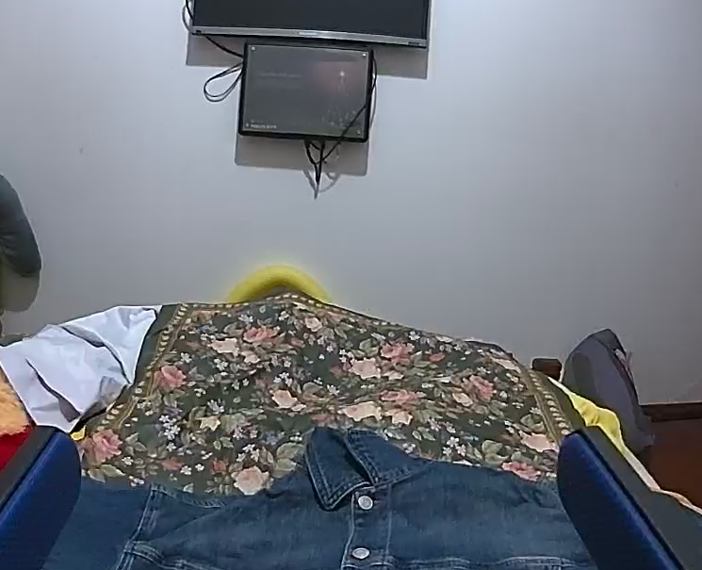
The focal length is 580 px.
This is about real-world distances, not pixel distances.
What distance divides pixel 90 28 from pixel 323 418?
5.278 ft

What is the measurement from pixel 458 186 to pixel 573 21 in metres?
0.731

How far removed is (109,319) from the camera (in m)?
1.088

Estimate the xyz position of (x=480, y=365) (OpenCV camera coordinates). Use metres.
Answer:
(0.232, 0.144, 1.016)

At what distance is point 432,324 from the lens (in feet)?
6.434

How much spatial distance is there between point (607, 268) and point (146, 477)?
5.845 feet

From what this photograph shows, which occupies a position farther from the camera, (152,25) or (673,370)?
(673,370)

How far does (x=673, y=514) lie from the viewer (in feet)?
0.273

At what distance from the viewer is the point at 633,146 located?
1.861 m

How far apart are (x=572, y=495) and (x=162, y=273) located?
1.890 m

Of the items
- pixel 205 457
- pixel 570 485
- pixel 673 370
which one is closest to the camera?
pixel 570 485

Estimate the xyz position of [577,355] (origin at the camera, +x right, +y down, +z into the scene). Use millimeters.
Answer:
(796, 250, 1917)

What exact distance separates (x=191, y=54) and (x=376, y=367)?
4.094ft

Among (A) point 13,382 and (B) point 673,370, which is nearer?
(A) point 13,382

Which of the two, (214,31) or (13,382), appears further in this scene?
(214,31)

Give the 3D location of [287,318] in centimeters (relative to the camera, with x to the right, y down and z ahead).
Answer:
(-12.2, 6.6, 112.1)

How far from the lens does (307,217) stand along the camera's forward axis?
6.105 ft

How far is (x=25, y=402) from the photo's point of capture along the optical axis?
752 millimetres

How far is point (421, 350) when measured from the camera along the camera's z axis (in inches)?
43.40

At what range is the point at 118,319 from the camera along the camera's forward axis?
1.086 metres

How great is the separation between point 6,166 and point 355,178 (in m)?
1.230

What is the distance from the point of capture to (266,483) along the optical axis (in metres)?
0.688

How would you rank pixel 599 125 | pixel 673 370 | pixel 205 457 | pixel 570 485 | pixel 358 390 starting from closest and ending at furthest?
pixel 570 485 < pixel 205 457 < pixel 358 390 < pixel 599 125 < pixel 673 370
